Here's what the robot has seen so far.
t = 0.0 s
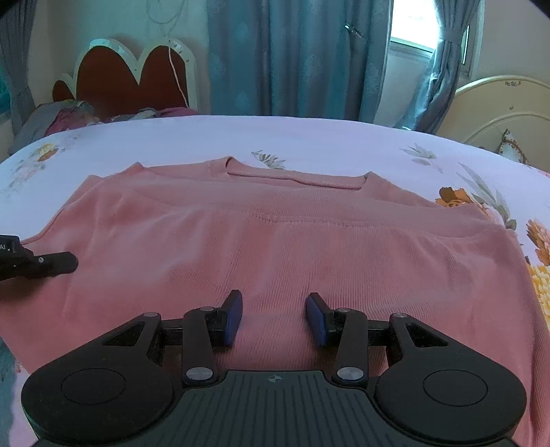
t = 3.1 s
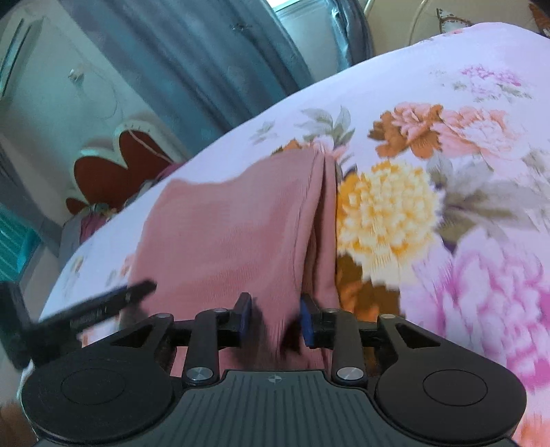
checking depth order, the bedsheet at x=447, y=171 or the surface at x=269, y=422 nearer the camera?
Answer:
The surface at x=269, y=422
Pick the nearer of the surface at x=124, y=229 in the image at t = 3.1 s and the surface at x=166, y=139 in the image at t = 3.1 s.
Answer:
The surface at x=124, y=229 in the image at t = 3.1 s
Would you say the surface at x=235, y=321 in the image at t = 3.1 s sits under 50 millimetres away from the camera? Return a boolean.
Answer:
False
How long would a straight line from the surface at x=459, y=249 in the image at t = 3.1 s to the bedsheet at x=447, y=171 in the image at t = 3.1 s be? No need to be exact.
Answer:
79 millimetres
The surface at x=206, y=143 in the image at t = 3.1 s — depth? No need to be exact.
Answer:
1360 millimetres
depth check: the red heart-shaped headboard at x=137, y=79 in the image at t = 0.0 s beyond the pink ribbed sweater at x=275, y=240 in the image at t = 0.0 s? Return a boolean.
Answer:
True
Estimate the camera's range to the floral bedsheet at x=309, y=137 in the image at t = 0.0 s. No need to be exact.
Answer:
360 millimetres
